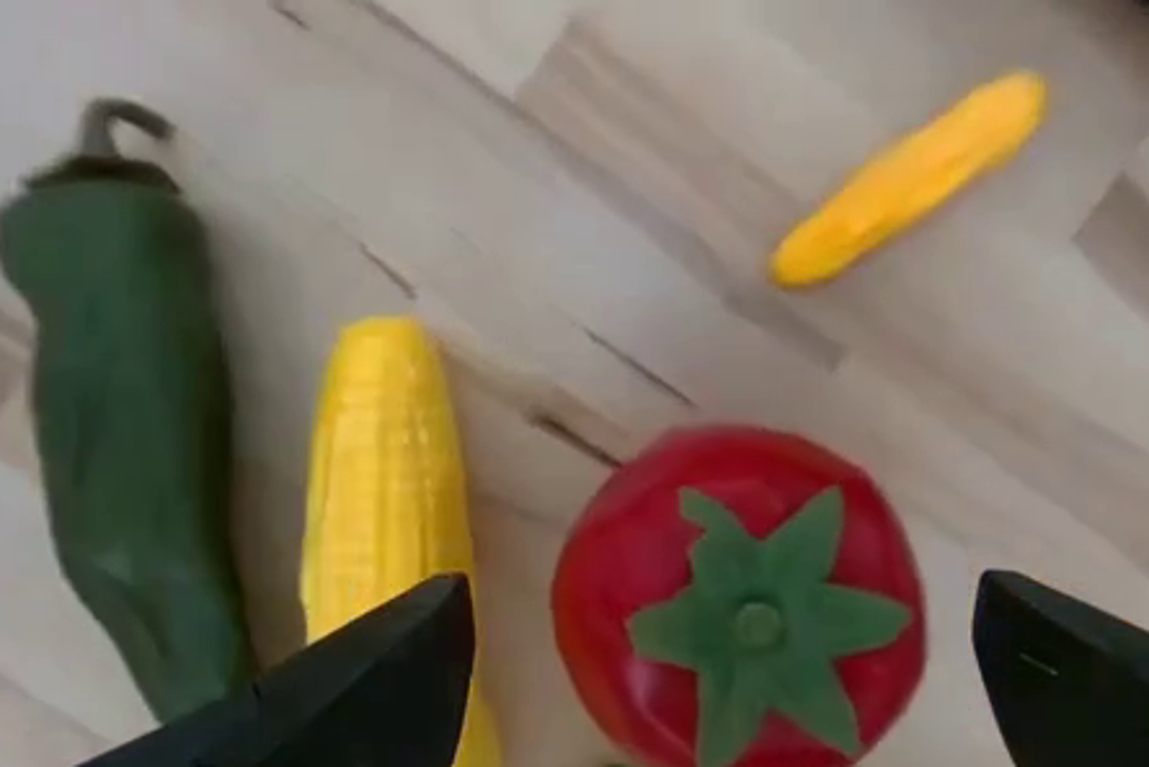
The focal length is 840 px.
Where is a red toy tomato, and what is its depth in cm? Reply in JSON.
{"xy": [737, 597], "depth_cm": 13.1}
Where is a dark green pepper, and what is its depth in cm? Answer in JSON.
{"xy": [101, 244], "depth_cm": 15.6}
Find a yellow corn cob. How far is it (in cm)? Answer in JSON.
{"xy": [388, 530], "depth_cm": 16.3}
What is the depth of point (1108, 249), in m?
0.19
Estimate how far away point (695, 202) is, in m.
0.18
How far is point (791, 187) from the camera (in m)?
0.18
